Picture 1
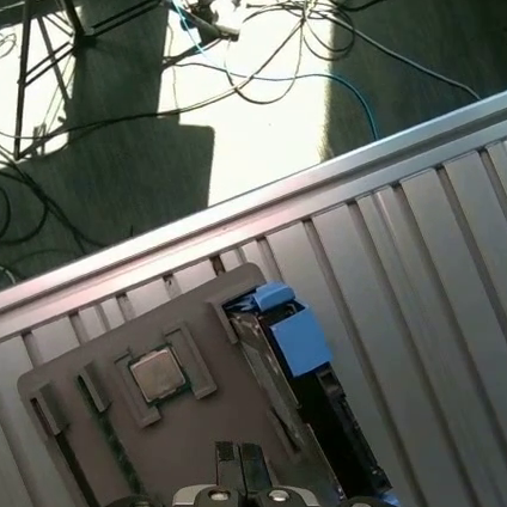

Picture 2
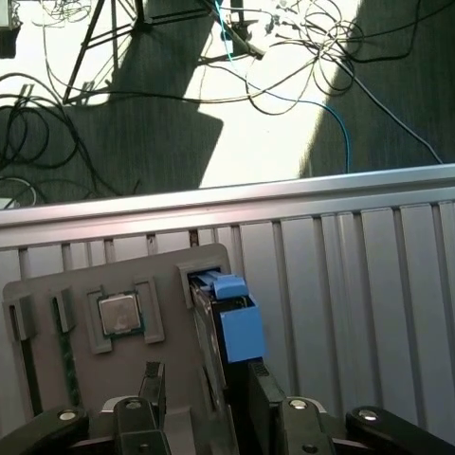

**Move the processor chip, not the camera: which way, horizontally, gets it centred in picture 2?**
Right.

